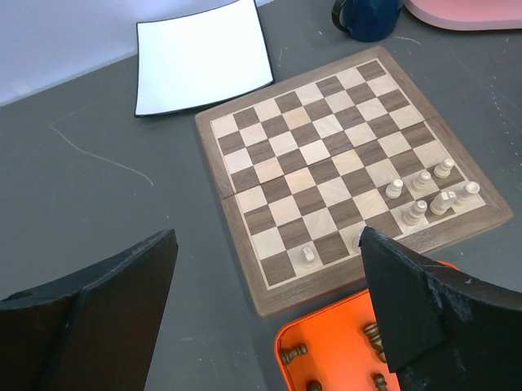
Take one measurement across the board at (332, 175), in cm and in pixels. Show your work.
Actual span ≈ 28.7 cm
Opposite edges: (226, 217), (450, 130)
Span in the image = √((450 − 226)² + (217 − 130)²) = 240 px
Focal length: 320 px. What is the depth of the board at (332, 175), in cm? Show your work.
Distance from the camera = focal length × actual span ÷ span in the image = 320 × 28.7 ÷ 240 = 38.3 cm
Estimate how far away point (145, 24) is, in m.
0.552
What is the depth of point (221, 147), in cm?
42.0
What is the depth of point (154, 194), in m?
0.434
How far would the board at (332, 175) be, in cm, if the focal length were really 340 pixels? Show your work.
Distance from the camera = focal length × actual span ÷ span in the image = 340 × 28.7 ÷ 240 = 40.7 cm
